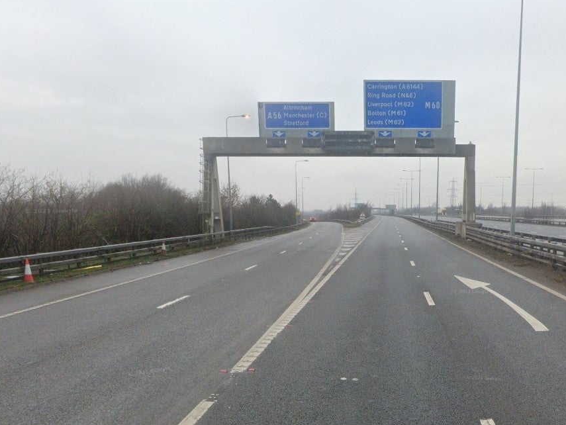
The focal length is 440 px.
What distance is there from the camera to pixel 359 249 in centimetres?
2718

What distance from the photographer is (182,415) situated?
14.9 feet

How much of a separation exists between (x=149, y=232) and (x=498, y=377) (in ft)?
87.5

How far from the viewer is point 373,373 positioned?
5.78 m

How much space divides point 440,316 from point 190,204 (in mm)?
29732

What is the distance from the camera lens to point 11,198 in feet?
59.3

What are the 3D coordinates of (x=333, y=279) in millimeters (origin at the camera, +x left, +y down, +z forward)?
(-1672, 2187, 14528)

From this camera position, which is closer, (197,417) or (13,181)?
(197,417)

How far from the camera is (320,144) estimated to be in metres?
28.2

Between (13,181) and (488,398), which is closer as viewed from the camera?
(488,398)

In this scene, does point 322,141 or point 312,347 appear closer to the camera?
point 312,347

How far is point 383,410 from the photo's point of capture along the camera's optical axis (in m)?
4.64

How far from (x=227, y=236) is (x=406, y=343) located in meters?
33.6

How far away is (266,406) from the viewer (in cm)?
477

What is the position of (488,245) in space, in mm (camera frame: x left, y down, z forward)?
(-12172, 1943, 26332)

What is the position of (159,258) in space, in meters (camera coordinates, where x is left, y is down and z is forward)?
(6.50, 2.43, 23.21)

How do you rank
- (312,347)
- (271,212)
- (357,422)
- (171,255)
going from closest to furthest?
1. (357,422)
2. (312,347)
3. (171,255)
4. (271,212)

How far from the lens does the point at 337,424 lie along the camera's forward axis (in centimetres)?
433

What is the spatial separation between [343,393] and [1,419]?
3650 mm

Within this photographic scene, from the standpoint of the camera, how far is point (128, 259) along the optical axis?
22253 millimetres

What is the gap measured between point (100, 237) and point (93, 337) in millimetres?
18887

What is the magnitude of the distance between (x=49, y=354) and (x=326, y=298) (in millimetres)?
6335

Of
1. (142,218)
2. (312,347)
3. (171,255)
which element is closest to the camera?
(312,347)
